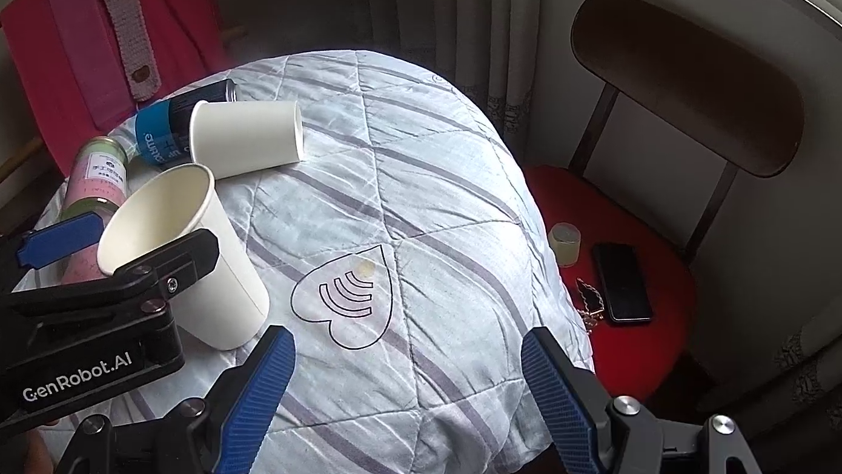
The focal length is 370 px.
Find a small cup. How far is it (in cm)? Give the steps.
Pixel: (563, 238)
Edge pixels: (564, 222), (564, 267)
Apparent size = 267 - 222 = 45 px
Real size ≈ 7.0 cm
Depth = focal length · real size / apparent size = 370 · 7.0 / 45 = 57.6 cm
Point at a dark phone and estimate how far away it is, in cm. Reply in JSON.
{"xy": [616, 265], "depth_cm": 52.5}
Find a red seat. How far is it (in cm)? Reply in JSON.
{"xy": [633, 358], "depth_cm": 43.3}
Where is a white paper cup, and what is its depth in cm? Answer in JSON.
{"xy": [239, 137], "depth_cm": 26.2}
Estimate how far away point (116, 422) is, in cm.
15.5
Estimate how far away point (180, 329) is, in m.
0.200
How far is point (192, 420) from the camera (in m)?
0.066
